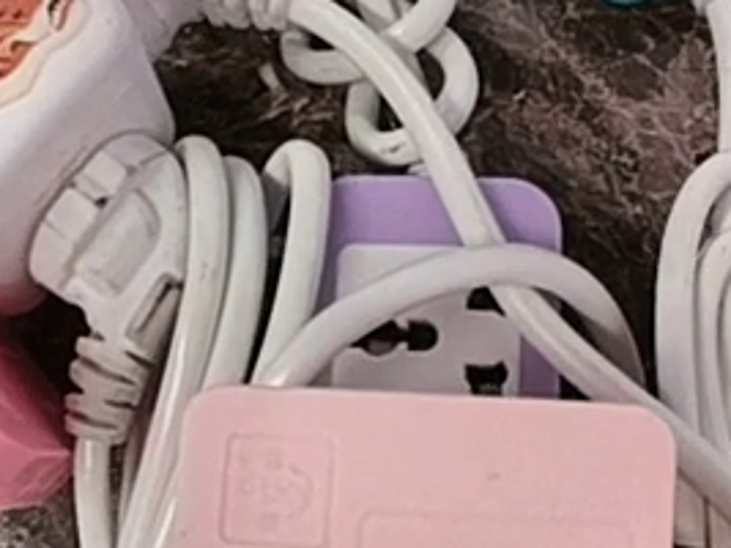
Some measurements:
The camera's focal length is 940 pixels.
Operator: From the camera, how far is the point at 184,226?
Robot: ~169 millimeters.
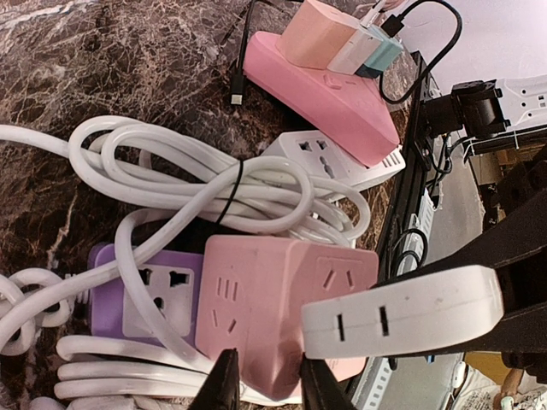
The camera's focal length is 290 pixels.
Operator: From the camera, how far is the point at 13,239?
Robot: ~105 millimeters.
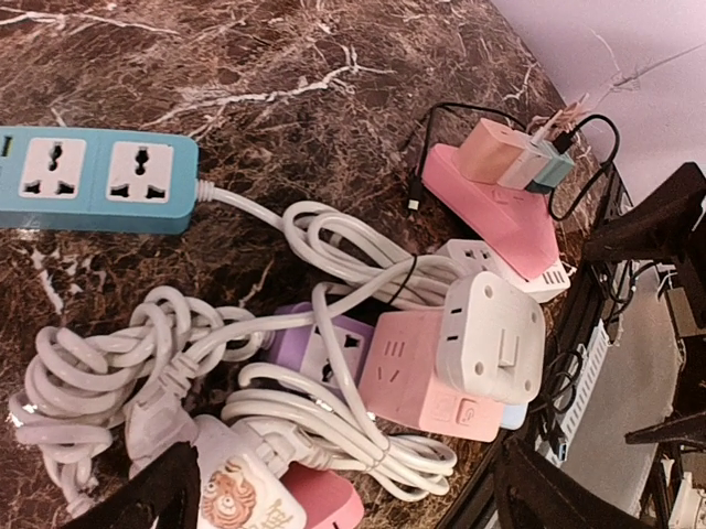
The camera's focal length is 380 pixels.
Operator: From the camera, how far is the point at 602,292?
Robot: ~431 millimeters.
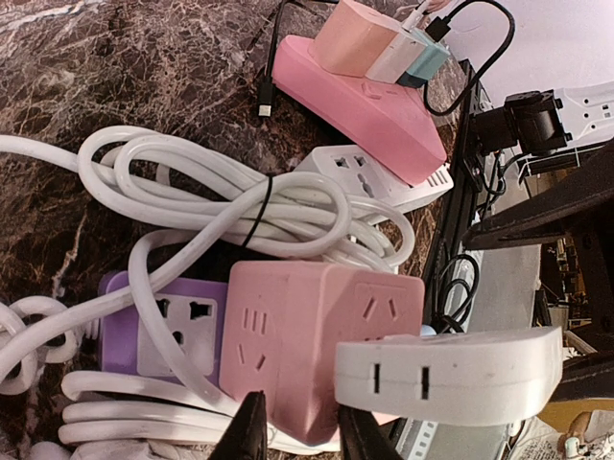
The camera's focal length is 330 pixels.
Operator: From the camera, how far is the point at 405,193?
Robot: ~217 millimeters.
